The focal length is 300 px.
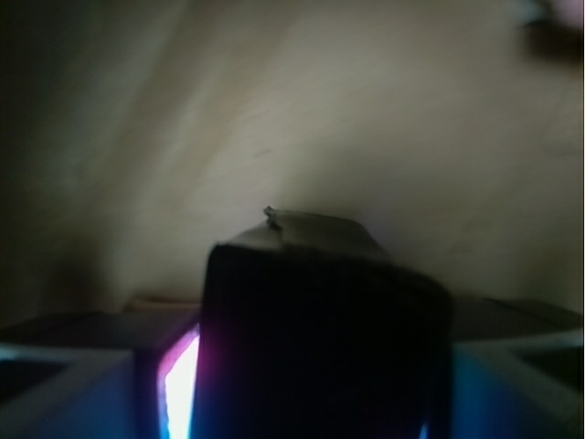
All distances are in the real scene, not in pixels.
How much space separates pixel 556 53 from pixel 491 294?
59 millimetres

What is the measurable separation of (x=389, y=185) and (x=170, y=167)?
2.07 inches

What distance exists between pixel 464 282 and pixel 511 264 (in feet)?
0.038

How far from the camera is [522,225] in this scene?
2.61 inches

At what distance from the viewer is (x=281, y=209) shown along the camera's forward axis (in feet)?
0.236

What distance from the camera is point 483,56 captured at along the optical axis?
6.4 cm

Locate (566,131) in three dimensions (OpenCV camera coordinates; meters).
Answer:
(0.068, -0.022, 0.063)

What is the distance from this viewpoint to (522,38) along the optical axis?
0.062 meters

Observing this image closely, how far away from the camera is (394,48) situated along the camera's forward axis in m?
0.066

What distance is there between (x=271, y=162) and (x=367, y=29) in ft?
0.121

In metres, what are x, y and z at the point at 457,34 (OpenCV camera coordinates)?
(0.041, -0.043, 0.064)

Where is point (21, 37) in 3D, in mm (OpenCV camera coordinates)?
(-67, -49, 69)

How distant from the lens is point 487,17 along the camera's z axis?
0.062m

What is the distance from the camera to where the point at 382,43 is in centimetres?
6.6

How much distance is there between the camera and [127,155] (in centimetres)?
7.5

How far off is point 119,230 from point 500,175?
0.094m

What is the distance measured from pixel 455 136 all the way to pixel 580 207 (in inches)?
1.40

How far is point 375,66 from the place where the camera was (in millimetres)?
67
